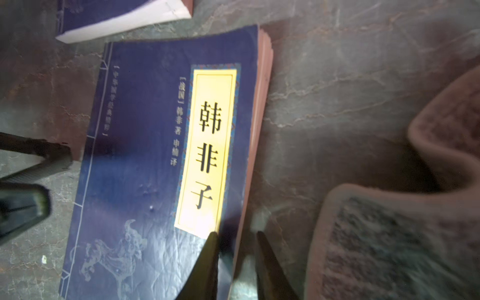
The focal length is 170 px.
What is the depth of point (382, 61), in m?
0.089
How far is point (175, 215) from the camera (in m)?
0.107
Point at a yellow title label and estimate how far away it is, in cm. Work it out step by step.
Position in the image: (202, 190)
Opposite edges: (196, 235), (216, 69)
Span in the image = sqrt((216 - 196)^2 + (235 - 69)^2) = 167 px
Actual span: about 9.1 cm
Depth = focal length * actual span / span in the image = 170 * 9.1 / 167 = 9.3 cm
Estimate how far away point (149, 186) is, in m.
0.113
